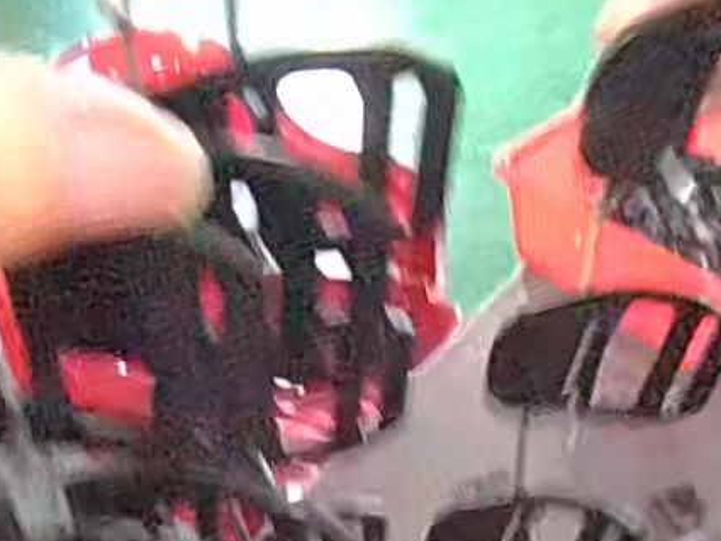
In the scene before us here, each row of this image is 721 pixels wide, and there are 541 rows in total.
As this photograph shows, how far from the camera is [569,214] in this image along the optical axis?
0.21m

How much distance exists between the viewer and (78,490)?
0.472 feet

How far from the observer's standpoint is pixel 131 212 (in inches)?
3.59

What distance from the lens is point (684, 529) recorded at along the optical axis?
915 millimetres

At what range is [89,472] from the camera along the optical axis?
0.14 metres

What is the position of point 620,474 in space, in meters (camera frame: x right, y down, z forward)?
(0.229, 0.180, 0.959)

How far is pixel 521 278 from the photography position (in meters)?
0.21

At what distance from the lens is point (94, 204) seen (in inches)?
3.48

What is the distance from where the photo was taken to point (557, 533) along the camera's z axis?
0.835 ft

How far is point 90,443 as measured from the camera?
0.14m
